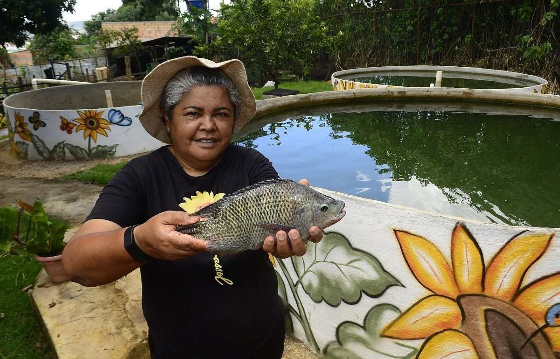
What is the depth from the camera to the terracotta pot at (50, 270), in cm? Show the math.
Edge pixels: (35, 255), (67, 280)
Real span parallel to the image plane ≈ 37.0 cm
Span in pixels = sqrt((67 - 35)^2 + (280 - 255)^2) = 41 px
Focal length ≈ 380 px
Distance = focal length * real span / span in pixels = 380 * 37.0 / 41 = 342.9 cm
